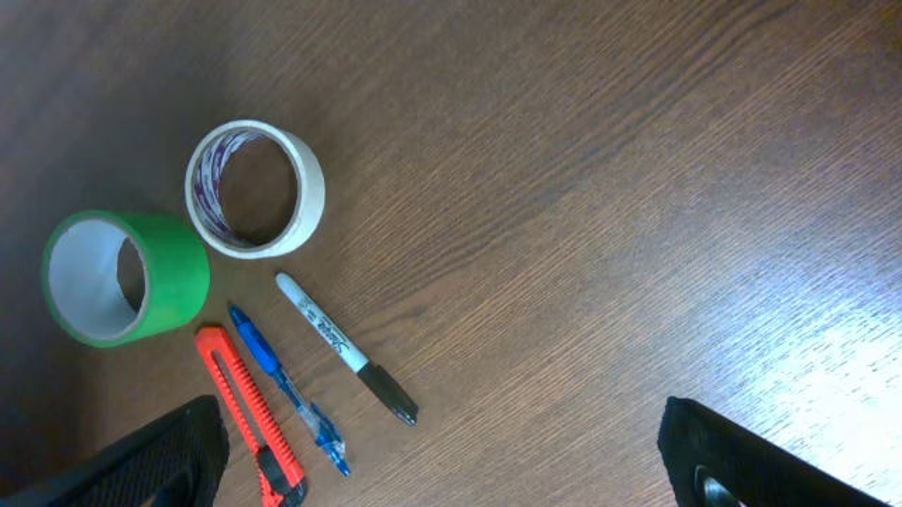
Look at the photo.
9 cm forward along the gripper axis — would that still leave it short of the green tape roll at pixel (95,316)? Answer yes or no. Yes.
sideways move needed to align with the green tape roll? 24.7 cm to the left.
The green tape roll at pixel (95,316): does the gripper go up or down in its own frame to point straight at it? Down.
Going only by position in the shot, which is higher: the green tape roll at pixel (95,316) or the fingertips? The green tape roll at pixel (95,316).
